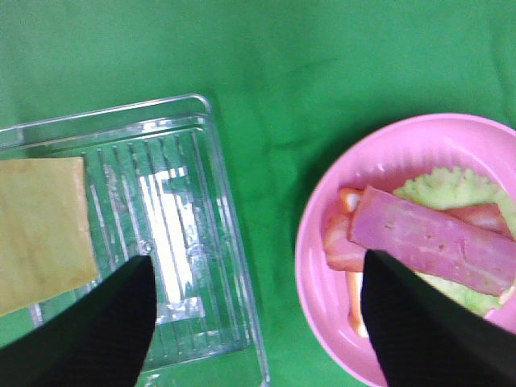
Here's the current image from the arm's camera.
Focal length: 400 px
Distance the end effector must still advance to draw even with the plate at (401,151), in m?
0.180 m or so.
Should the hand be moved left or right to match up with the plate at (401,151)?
I'm going with right.
